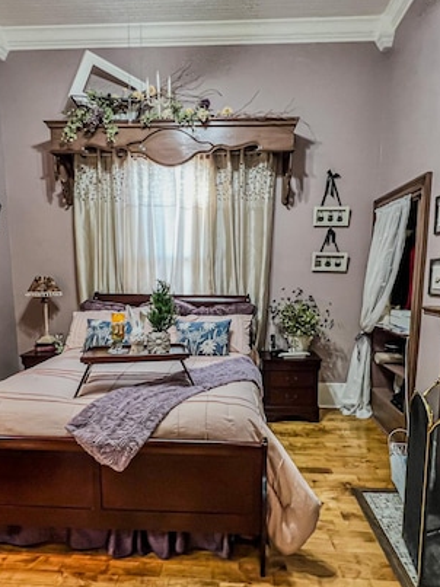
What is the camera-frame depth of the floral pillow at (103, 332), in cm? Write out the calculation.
Opposite edges: (85, 334), (130, 334)
Actual size parallel to the image plane: about 36.0 cm
Size in pixels = 130 - 85 = 45 px
Focal length: about 380 px
Depth = focal length * actual size / size in pixels = 380 * 36.0 / 45 = 304.0 cm
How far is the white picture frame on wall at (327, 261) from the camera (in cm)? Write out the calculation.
Opposite edges: (311, 261), (349, 262)
Actual size parallel to the image plane: about 36.2 cm
Size in pixels = sqrt((349 - 311)^2 + (262 - 261)^2) = 38 px
Depth = focal length * actual size / size in pixels = 380 * 36.2 / 38 = 362.0 cm
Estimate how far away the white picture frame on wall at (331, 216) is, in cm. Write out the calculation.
Opposite edges: (313, 216), (350, 216)
Actual size parallel to the image plane: about 35.9 cm
Size in pixels = 350 - 313 = 37 px
Depth = focal length * actual size / size in pixels = 380 * 35.9 / 37 = 368.7 cm
